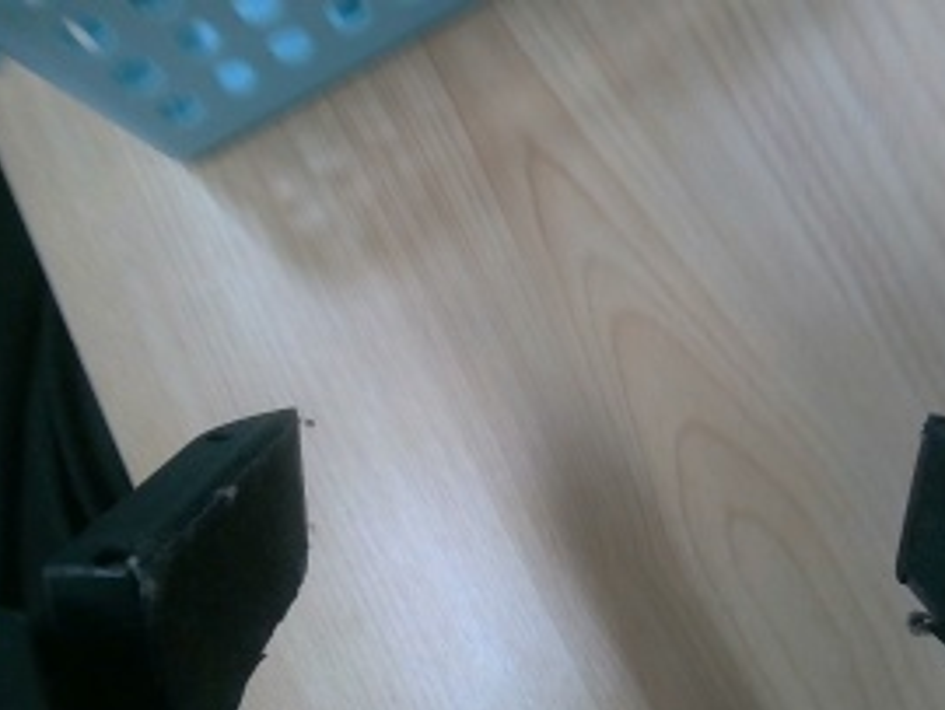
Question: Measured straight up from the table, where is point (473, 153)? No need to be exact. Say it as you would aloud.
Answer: zero millimetres

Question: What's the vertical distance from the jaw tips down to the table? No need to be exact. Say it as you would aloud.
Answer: sixty-two millimetres

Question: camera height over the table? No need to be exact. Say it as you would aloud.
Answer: one hundred seventy-four millimetres

